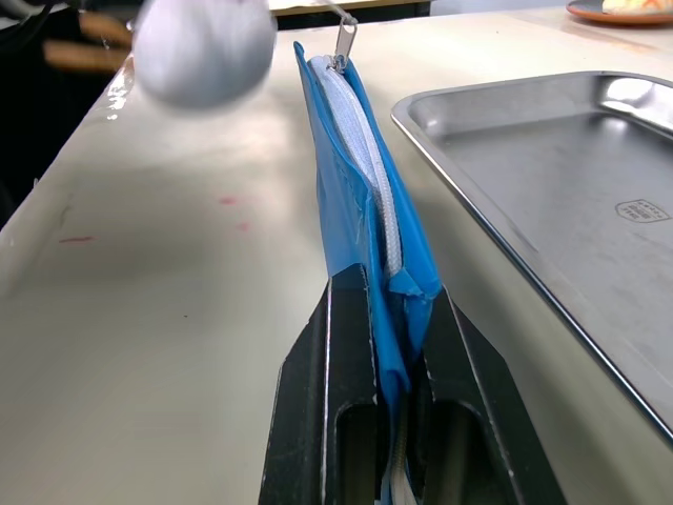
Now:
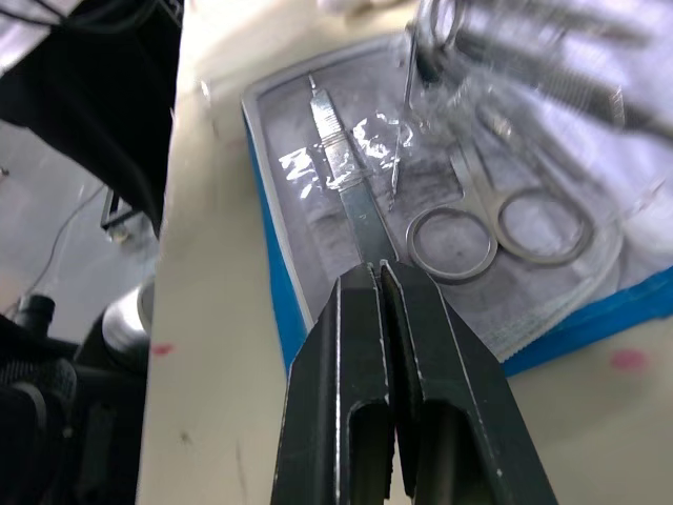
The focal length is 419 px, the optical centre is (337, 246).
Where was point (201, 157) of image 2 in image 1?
[33, 232]
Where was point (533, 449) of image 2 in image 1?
on the gripper
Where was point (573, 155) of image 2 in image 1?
hidden
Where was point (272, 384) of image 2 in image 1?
out of view
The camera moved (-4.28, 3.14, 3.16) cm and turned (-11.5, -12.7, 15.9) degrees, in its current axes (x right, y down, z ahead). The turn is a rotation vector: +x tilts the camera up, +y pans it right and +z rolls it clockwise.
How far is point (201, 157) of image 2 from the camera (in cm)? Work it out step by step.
Match in image 1: (33, 232)
Lens distortion: small
Corrected for the turn = (33, 232) rotated by (11.5, 12.7, -15.9) degrees = (150, 217)
Parallax in y = 217 - 157 = 60 px
Pixels from centre = 217 - 246 = -29 px
Depth = (focal length * move down - pixels from centre * move ahead) / parallax = (419 * 3.14 - (-29) * 3.16) / 60 = (1315.66 - (-91.64)) / 60 = 1407.3 / 60 = 23.5 cm
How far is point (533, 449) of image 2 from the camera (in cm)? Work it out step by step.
Match in image 1: it moves with the camera, so can't triangulate
Depth by eye ≈ 5.6 cm
